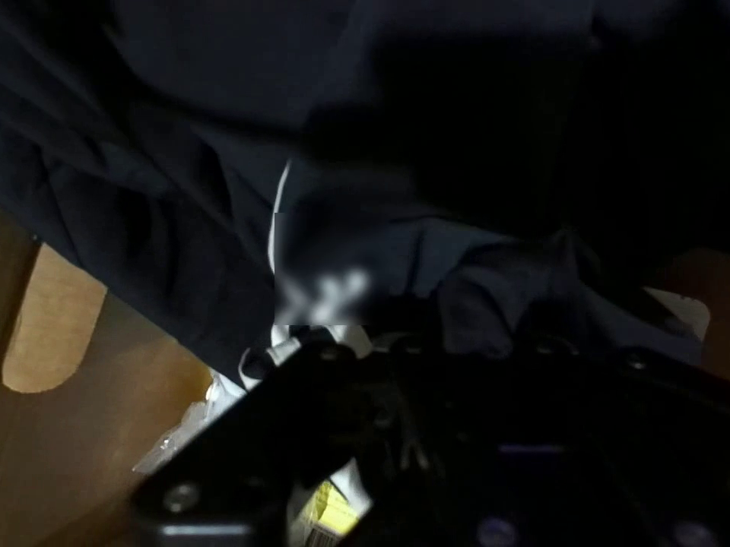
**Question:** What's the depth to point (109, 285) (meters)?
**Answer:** 0.205 m.

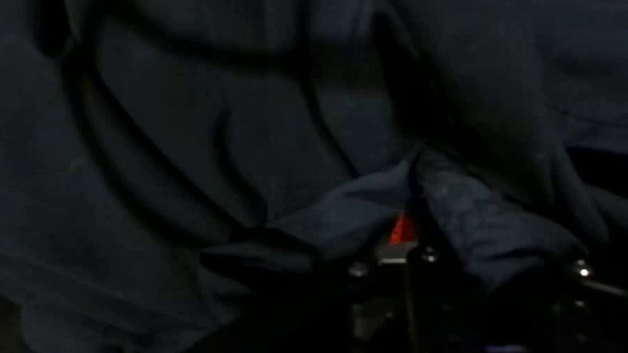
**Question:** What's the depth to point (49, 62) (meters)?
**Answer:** 0.167 m.

